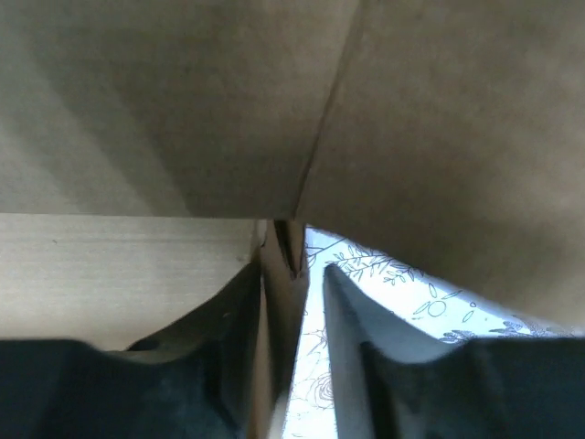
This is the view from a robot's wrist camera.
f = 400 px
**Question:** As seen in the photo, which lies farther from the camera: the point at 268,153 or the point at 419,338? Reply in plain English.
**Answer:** As for the point at 268,153 and the point at 419,338, the farther away is the point at 268,153.

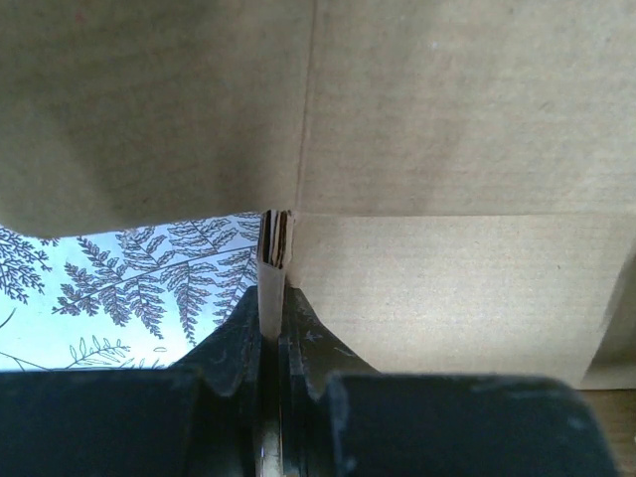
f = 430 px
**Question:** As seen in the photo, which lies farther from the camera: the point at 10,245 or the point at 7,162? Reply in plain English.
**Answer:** As for the point at 10,245 and the point at 7,162, the farther away is the point at 10,245.

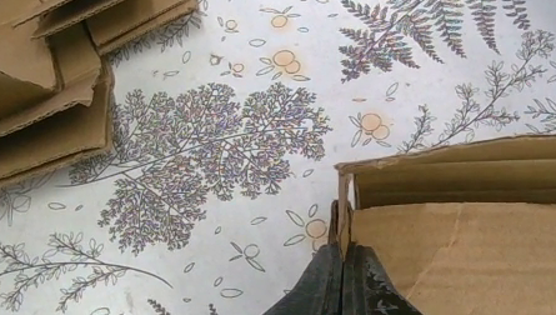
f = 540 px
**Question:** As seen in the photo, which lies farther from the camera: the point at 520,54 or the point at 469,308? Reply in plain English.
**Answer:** As for the point at 520,54 and the point at 469,308, the farther away is the point at 520,54.

